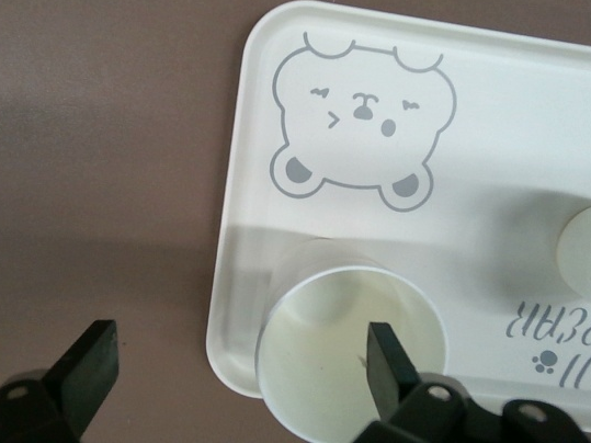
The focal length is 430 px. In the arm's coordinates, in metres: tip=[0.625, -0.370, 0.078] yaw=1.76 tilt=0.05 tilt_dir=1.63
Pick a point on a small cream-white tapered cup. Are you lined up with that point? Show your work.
Small cream-white tapered cup: pixel (337, 339)
Spot straight below the gripper: (244, 279)
Gap right in the image ≈ 0.052 m
Gap up in the image ≈ -0.035 m
Image right, in the arm's axes = (cos(yaw), sin(yaw)) = (cos(1.76), sin(1.76)) = (-0.188, 0.982)
Image up, in the arm's axes = (-sin(yaw), cos(yaw)) = (-0.982, -0.188)
Move = gap right * image right + gap up * image up = 0.052 * (-0.188, 0.982) + (-0.035) * (-0.982, -0.188) = (0.025, 0.058) m
Target = tip + move = (0.625, -0.370) + (0.025, 0.058) = (0.650, -0.312) m
Length of the move = sqrt(0.025^2 + 0.058^2) = 0.063 m
Lined up (within 0.02 m)? 0.063 >= 0.02, so no
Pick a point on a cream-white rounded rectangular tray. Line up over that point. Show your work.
Cream-white rounded rectangular tray: pixel (484, 104)
Spot straight below the gripper: (244, 279)
Gap right in the image ≈ 0.138 m
Gap up in the image ≈ 0.097 m
Image right, in the arm's axes = (cos(yaw), sin(yaw)) = (cos(1.76), sin(1.76)) = (-0.188, 0.982)
Image up, in the arm's axes = (-sin(yaw), cos(yaw)) = (-0.982, -0.188)
Move = gap right * image right + gap up * image up = 0.138 * (-0.188, 0.982) + 0.097 * (-0.982, -0.188) = (-0.121, 0.117) m
Target = tip + move = (0.625, -0.370) + (-0.121, 0.117) = (0.504, -0.253) m
Length of the move = sqrt((-0.121)^2 + 0.117^2) = 0.168 m
Already lined up (within 0.02 m)? 0.168 >= 0.02, so no
